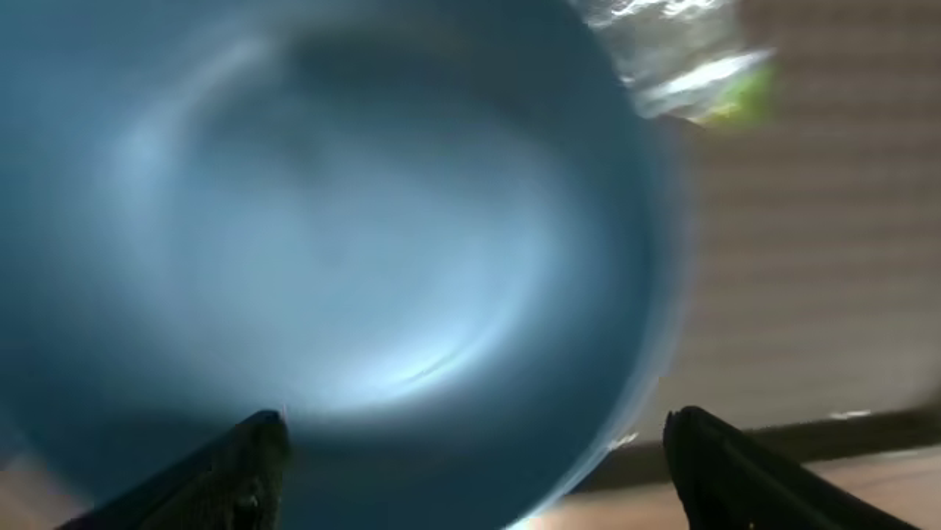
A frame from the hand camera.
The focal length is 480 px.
measured fingertip distance to the foil wrapper at 693,68 ... 16.2 centimetres
